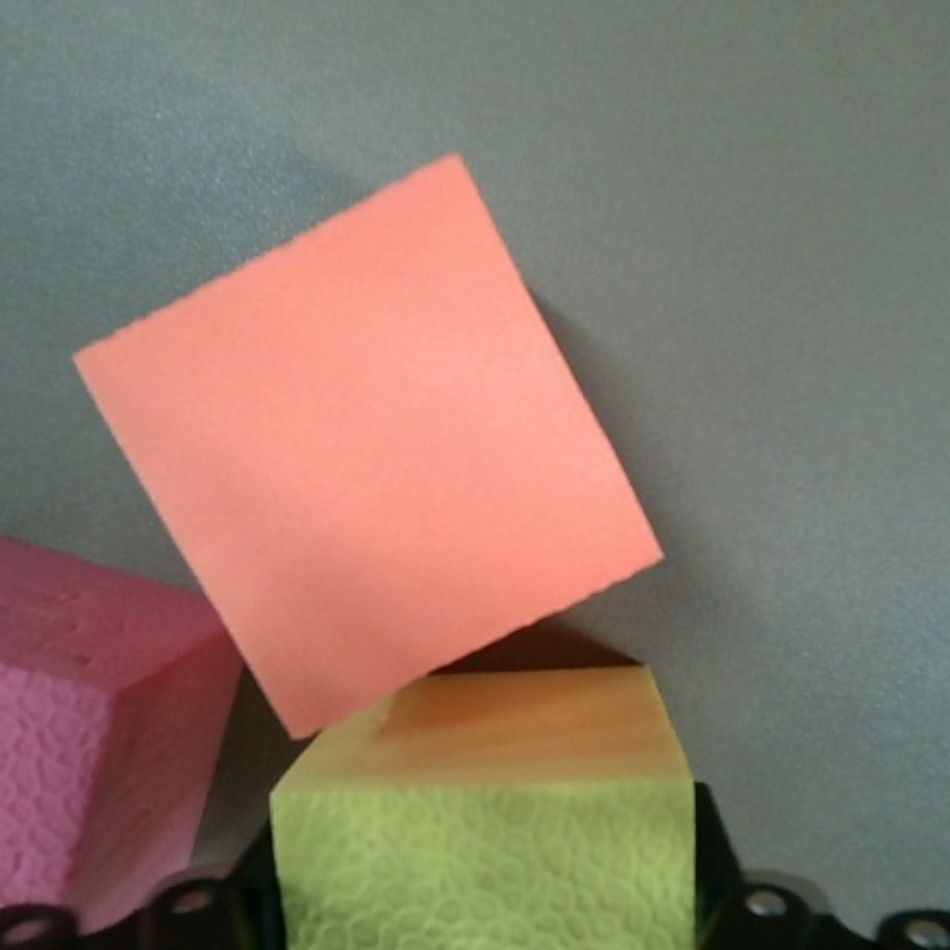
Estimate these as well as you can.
The breadth of the orange block at pixel (366, 446) is about 59 mm.
The yellow block at pixel (483, 835) lies at a distance from the orange block at pixel (366, 446) of about 58 mm.
